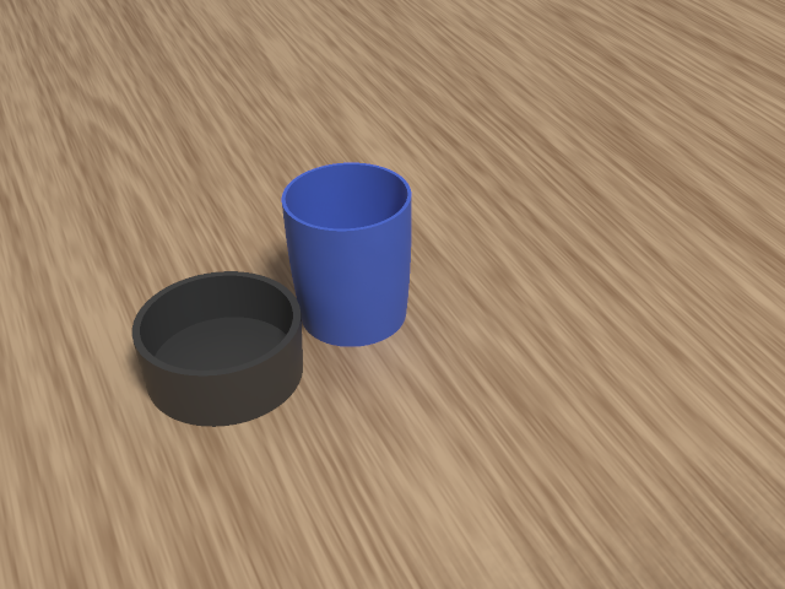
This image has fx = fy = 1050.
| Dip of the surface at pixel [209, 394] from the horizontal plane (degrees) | 88° |
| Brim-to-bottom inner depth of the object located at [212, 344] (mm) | 22 millimetres |
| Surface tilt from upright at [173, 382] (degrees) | 2° |
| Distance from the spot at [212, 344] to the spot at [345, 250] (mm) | 75 millimetres |
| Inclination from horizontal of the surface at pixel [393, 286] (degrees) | 87° |
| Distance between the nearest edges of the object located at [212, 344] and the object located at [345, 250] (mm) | 6 millimetres |
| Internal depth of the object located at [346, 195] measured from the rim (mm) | 59 millimetres |
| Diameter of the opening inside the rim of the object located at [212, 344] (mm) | 62 millimetres |
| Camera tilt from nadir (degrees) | 53° |
